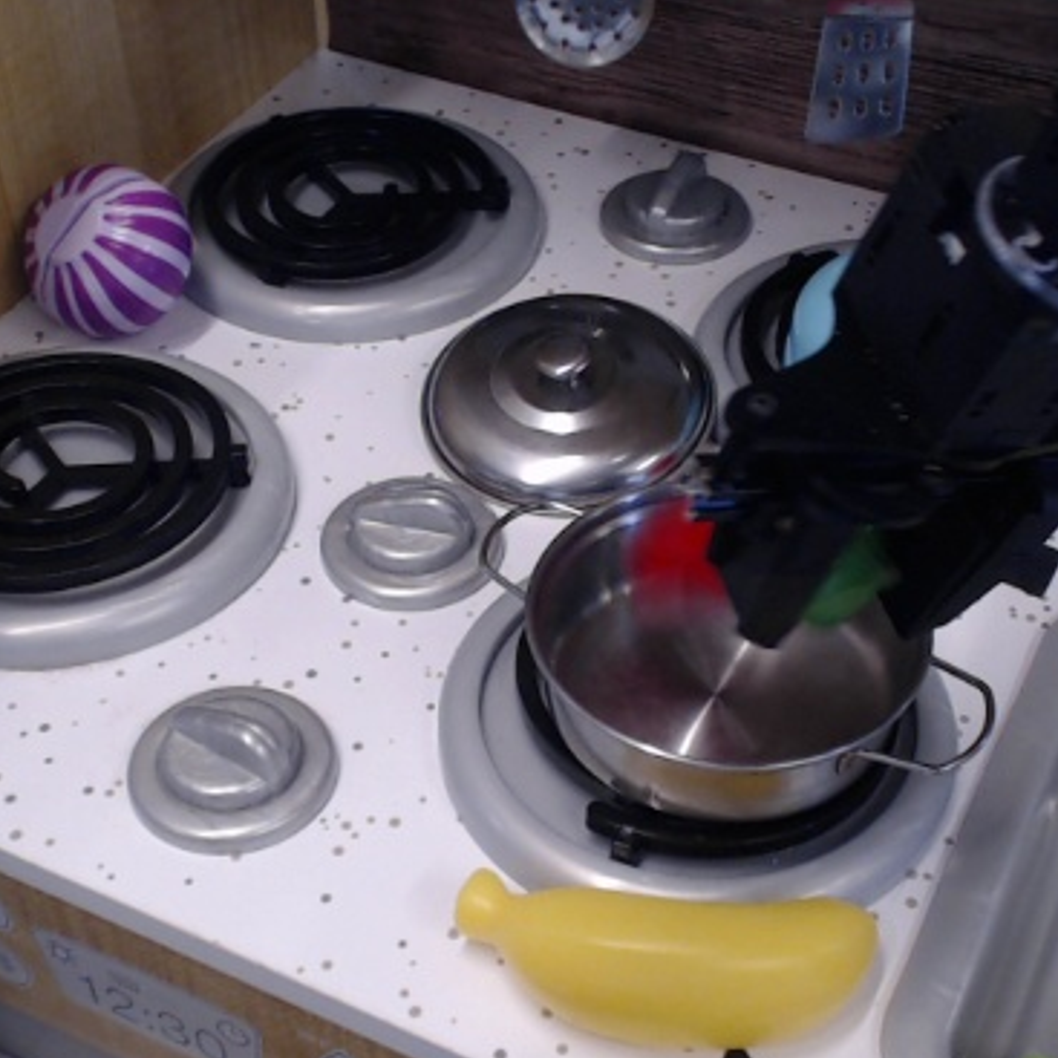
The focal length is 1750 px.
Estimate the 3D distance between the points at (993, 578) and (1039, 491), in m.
0.03
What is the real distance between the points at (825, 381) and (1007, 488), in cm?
5.6
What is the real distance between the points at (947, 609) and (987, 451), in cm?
6.1
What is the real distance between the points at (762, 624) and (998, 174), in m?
0.10
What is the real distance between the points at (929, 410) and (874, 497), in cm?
2.9
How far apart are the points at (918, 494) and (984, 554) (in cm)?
2.6
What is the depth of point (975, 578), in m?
0.38
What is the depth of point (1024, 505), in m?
0.36
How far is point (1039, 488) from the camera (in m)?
0.36
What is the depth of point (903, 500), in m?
0.36
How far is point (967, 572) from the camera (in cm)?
37.9
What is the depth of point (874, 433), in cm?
32.9
